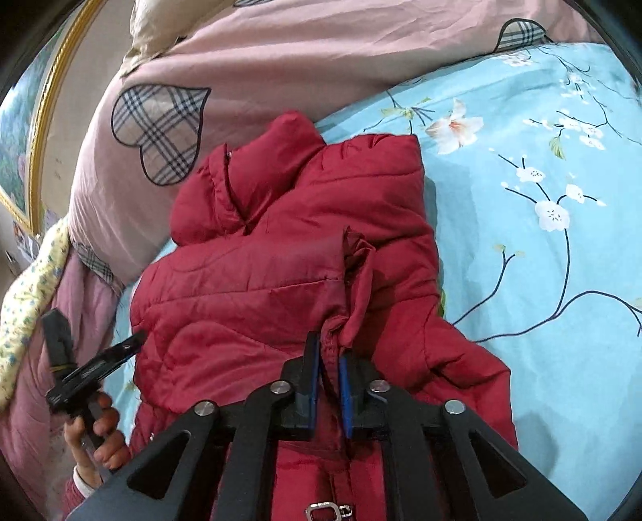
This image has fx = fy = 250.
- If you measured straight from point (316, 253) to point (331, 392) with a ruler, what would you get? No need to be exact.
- About 7 cm, straight-line.
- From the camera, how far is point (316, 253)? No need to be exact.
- The camera is 12 cm from point (316, 253).
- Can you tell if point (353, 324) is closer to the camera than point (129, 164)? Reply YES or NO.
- YES
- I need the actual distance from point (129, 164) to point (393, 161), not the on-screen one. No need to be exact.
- It comes to 43 cm.
